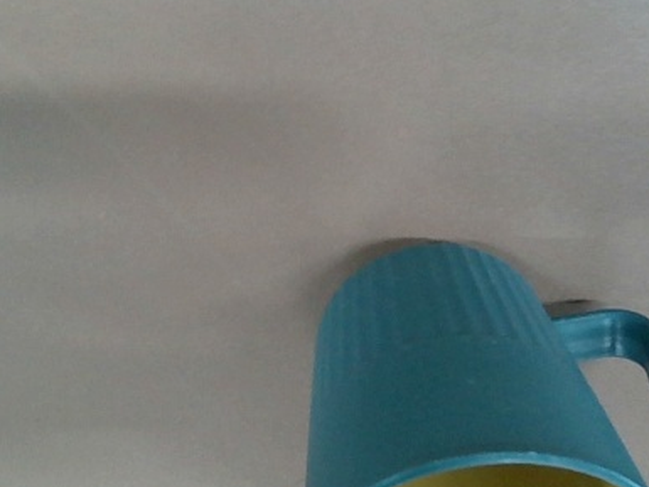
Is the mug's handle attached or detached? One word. Attached
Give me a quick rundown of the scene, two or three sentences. A teal-blue mug with a ribbed lower section and a yellow interior sits at the lower right, partly cut off by the frame. The rest of the view is a plain greyish surface with soft shadows. Nothing else stands out.
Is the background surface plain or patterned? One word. Plain
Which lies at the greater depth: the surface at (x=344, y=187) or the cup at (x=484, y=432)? The surface at (x=344, y=187)
